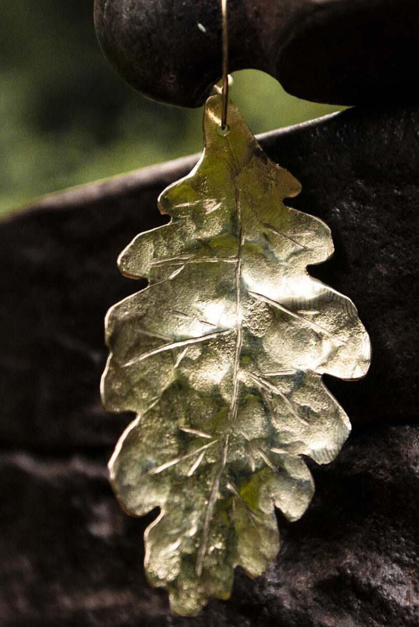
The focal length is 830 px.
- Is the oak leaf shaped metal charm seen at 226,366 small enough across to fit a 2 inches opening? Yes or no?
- yes
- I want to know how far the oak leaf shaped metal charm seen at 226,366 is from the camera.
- ~0.112 metres
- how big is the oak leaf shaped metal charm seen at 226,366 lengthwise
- ~0.067 metres
